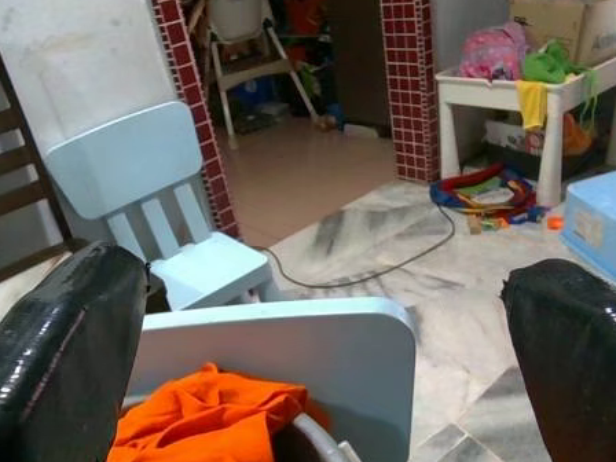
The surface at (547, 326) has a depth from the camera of 86 mm.
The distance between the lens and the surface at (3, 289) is 1078 mm.
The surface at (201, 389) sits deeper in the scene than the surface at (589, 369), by 381 mm.
